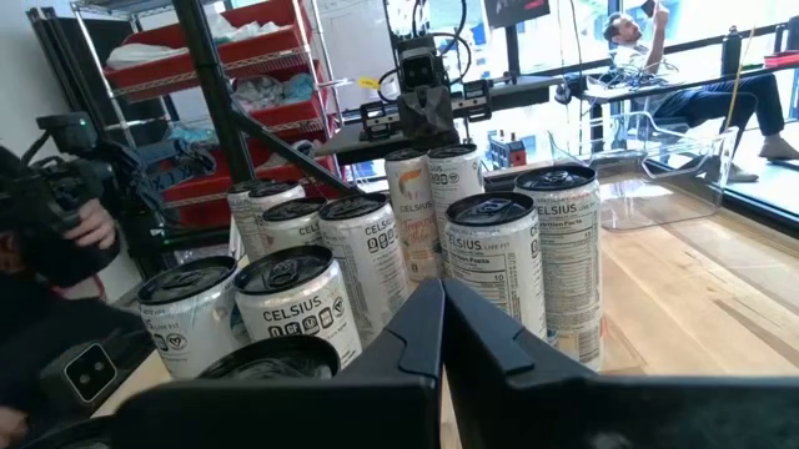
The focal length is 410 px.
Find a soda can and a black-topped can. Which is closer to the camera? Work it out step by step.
Soda can: at (406, 161), depth ≈ 36.5 cm
Black-topped can: at (492, 218), depth ≈ 23.6 cm
Comparison: 23.6 < 36.5
Answer: black-topped can
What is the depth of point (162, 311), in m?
0.211
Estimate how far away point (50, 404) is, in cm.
37.1
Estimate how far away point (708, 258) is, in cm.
42.2
